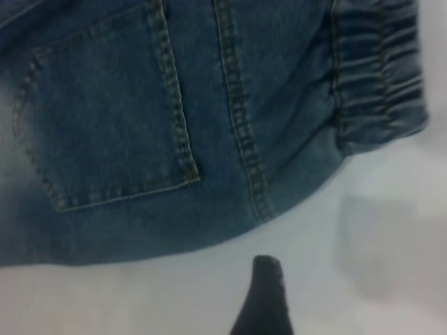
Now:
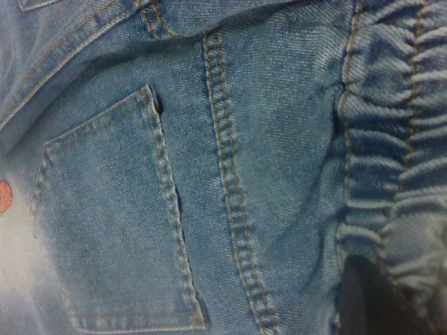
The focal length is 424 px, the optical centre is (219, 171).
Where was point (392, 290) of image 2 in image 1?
on the gripper
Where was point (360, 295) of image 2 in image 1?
on the gripper
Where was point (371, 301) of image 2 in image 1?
on the gripper
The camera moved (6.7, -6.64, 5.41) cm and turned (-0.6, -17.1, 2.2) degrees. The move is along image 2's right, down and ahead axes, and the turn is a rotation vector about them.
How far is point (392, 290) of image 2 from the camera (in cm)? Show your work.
In image 1: it moves with the camera, so can't triangulate
Depth ≈ 10.3 cm
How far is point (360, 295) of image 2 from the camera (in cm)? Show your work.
In image 1: it moves with the camera, so can't triangulate
Depth ≈ 10.3 cm
